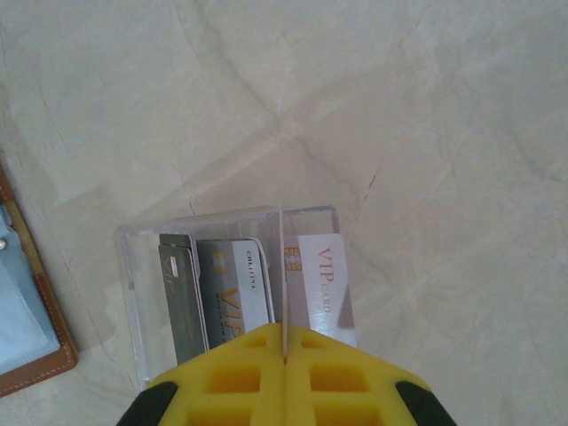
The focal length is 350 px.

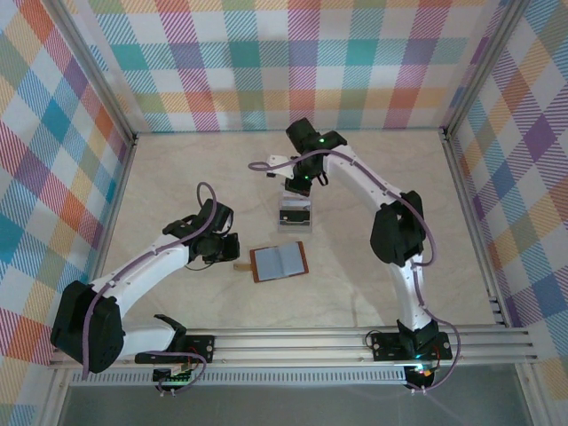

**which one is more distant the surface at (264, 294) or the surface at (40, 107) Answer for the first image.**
the surface at (40, 107)

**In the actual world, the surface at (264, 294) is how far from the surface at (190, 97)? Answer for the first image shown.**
about 12.8 cm

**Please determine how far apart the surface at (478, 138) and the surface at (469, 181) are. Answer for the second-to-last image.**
about 3.0 cm

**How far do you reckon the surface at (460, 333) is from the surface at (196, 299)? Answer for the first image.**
about 18.4 cm

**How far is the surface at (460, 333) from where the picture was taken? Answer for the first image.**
about 23.8 cm

